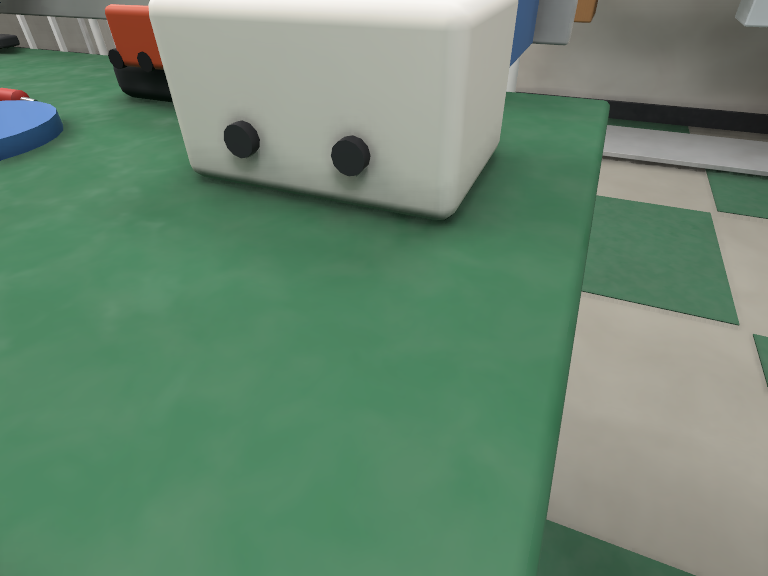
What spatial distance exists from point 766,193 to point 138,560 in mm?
2705

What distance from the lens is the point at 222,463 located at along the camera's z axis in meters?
0.20

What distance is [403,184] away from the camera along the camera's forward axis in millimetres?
353

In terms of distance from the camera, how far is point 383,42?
300mm

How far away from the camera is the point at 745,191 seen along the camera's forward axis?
6.972ft

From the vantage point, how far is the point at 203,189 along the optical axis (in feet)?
1.39

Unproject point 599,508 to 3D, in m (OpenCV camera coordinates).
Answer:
(0.450, 0.461, 0.975)

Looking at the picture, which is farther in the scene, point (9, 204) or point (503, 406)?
point (9, 204)

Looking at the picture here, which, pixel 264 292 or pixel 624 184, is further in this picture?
pixel 624 184

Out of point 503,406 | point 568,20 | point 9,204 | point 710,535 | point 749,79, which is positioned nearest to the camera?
point 503,406

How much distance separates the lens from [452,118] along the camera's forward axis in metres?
0.31

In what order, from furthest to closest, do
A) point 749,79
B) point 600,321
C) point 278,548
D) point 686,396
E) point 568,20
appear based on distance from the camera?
1. point 749,79
2. point 600,321
3. point 686,396
4. point 568,20
5. point 278,548

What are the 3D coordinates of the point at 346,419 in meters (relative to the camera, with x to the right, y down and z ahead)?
(-0.018, 0.062, 0.220)

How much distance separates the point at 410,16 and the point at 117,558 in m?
0.31

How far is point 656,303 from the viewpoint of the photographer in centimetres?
149.8

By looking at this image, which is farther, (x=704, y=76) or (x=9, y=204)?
(x=704, y=76)

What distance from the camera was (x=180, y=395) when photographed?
0.23 meters

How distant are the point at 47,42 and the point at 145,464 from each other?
5.96 metres

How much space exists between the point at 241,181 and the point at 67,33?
5430 millimetres

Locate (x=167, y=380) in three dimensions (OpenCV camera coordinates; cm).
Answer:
(-11.2, 4.8, 24.1)

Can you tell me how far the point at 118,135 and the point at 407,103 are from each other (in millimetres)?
403

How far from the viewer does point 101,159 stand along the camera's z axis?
19.17 inches

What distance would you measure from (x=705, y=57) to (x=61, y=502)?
11.257ft
